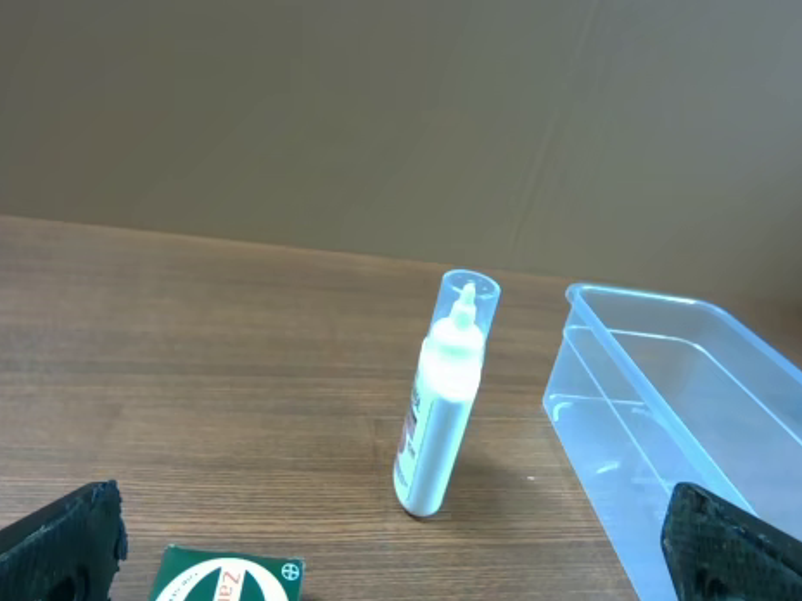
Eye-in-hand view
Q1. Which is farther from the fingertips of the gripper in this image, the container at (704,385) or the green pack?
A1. container

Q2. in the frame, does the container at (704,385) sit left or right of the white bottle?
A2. right

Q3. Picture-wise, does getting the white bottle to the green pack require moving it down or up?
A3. down

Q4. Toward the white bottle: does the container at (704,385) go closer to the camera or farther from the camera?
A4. closer

